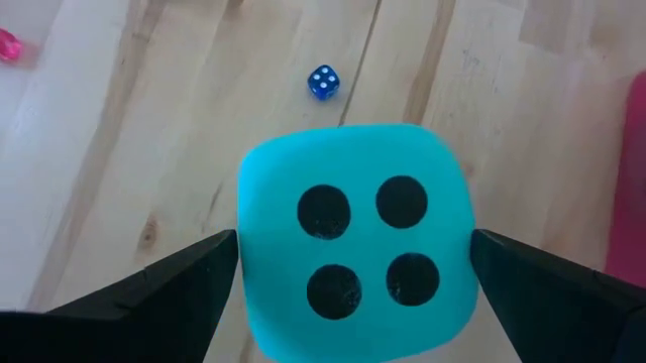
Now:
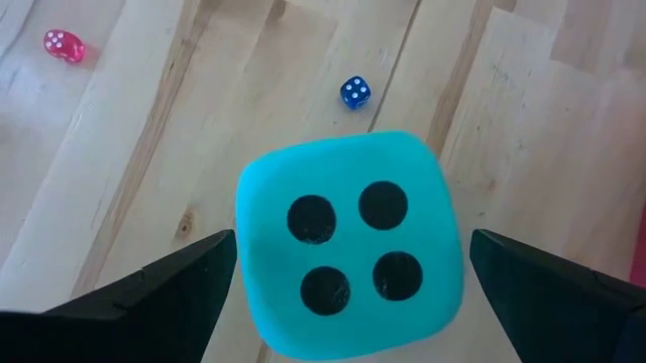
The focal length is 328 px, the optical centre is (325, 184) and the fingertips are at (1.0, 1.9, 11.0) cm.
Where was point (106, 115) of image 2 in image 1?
[52, 118]
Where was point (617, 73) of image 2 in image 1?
[584, 52]
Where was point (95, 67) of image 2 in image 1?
[35, 66]
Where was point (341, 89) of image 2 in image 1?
[309, 79]
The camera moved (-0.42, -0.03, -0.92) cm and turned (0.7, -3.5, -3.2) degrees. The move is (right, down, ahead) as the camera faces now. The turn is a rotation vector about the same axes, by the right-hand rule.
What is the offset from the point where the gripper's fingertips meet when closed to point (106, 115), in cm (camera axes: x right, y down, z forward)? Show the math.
Match in image 1: (52, 118)
Lens distortion: small
Corrected for the turn = (52, 118) rotated by (-0.7, 3.5, 3.2) degrees = (89, 111)
Shift in x = 89 - 106 = -17 px
Pixels from centre = 89 - 325 = -236 px
Depth = (focal length * move right - pixels from centre * move ahead) / shift = (328 * (-0.42) - (-236) * (-0.92)) / (-17) = (-137.76 - 217.12) / (-17) = -354.88 / (-17) = 20.9 cm
Right of the camera ≈ -14.2 cm
Down from the camera ≈ -4.5 cm
From the fingertips = (right, down, depth) - fingertips = (-14.2, -4.5, 20.9) - (1.0, 1.9, 11.0) = (-15.2, -6.4, 9.9) cm
Between the fingers? no
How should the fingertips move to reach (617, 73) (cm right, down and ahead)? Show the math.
Match in image 1: (584, 52)
Lens distortion: small
Corrected for the turn = (584, 52) rotated by (-0.7, 3.5, 3.2) degrees = (624, 66)
Shift in x = 624 - 617 = 7 px, too small to triangulate
Depth by eye ≈ 20.1 cm
Right of the camera ≈ 18.1 cm
Down from the camera ≈ -6.9 cm
From the fingertips = (right, down, depth) - fingertips = (18.1, -6.9, 20.1) - (1.0, 1.9, 11.0) = (17.1, -8.8, 9.1) cm
Between the fingers? no
